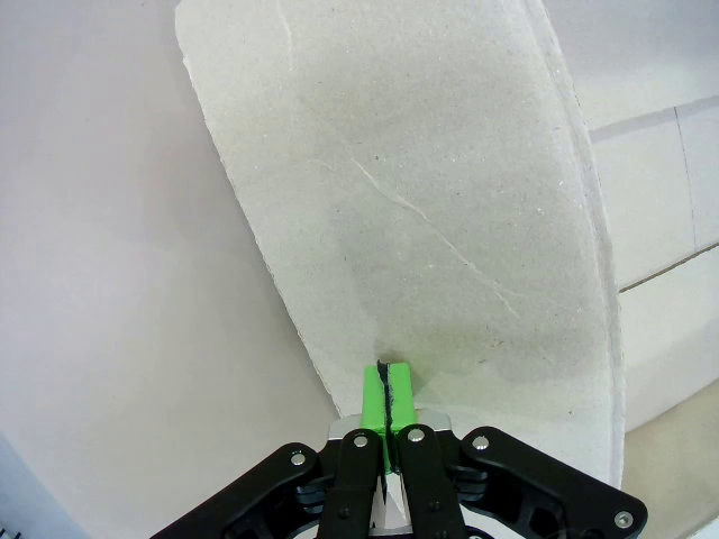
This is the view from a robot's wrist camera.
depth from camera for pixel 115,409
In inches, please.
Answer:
about 9.7 inches
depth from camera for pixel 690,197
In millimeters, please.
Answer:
about 186 millimeters
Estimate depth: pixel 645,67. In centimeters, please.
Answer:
about 16.3 centimeters
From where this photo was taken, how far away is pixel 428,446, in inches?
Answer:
about 3.9 inches
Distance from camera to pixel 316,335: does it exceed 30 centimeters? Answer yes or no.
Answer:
no
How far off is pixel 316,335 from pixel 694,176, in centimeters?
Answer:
about 23.8 centimeters
